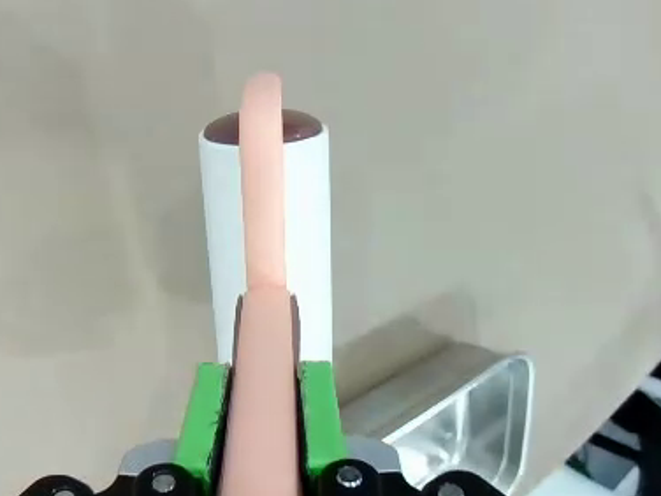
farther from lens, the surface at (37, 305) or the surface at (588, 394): The surface at (588, 394)
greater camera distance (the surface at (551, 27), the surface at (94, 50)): The surface at (551, 27)
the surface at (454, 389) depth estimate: 14.4 inches
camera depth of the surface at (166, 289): 11.3 inches
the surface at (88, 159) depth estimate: 9.9 inches
